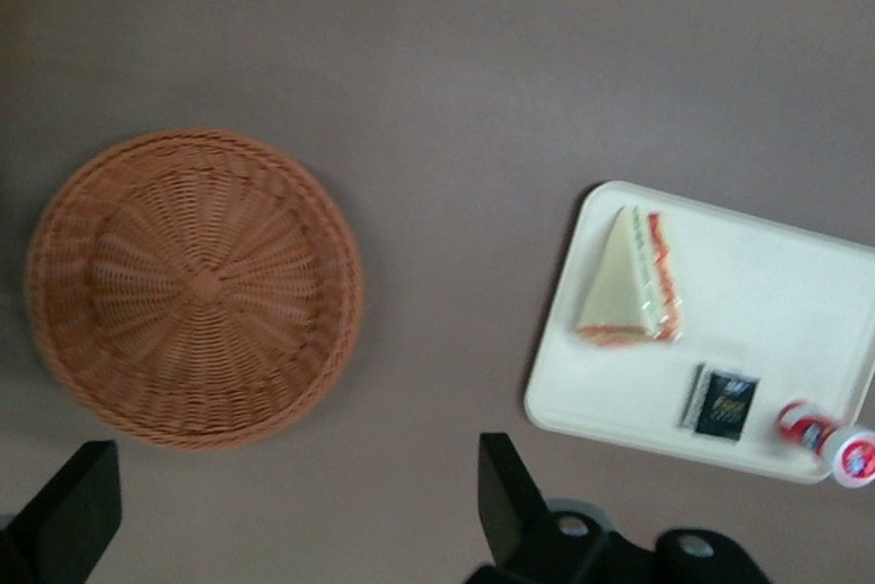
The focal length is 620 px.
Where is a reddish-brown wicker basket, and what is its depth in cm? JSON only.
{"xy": [195, 276], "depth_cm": 58.9}
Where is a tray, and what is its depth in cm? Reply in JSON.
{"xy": [783, 308], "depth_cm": 65.5}
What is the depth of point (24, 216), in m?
0.579
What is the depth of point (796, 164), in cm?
63.2
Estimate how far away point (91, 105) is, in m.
0.569
